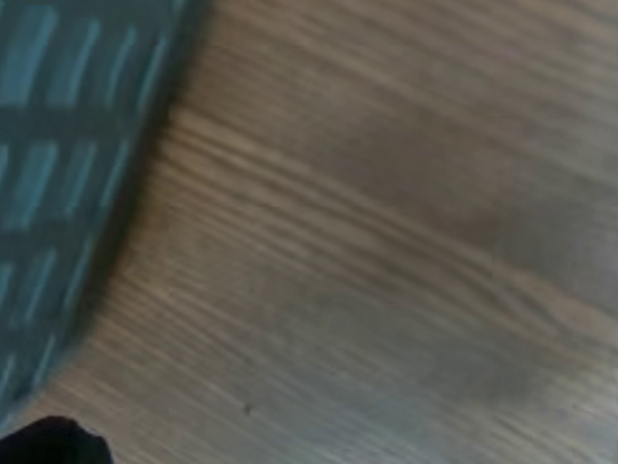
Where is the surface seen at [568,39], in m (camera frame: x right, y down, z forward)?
(0.094, -0.070, 0.285)

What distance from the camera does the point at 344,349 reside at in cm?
32.4

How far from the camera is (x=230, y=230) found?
13.18 inches

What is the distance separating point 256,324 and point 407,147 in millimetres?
91

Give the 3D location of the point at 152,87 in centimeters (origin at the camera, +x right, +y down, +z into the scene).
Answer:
(-5.1, -4.9, 29.2)

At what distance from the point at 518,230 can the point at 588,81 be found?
2.40 inches

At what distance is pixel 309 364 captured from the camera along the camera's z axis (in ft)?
1.08

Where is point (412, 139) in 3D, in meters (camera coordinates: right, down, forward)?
(0.039, -0.035, 0.308)

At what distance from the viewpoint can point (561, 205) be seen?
29.1 cm

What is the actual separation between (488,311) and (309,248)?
2.88 inches

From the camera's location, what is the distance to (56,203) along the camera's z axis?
0.27m

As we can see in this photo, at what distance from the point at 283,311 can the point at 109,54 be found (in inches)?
4.80

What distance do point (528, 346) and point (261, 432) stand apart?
0.365ft

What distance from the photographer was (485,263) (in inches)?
11.92

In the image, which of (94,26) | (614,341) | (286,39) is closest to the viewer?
(94,26)

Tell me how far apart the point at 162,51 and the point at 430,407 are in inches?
6.32

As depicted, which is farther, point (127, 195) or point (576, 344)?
point (127, 195)

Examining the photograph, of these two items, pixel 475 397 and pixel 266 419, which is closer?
pixel 475 397

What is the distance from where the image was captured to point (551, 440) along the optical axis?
11.85 inches

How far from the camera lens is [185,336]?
1.132ft

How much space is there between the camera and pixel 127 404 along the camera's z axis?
1.169 feet

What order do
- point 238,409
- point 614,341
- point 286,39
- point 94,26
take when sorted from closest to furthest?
point 94,26, point 614,341, point 286,39, point 238,409

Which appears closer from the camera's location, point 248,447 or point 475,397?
point 475,397
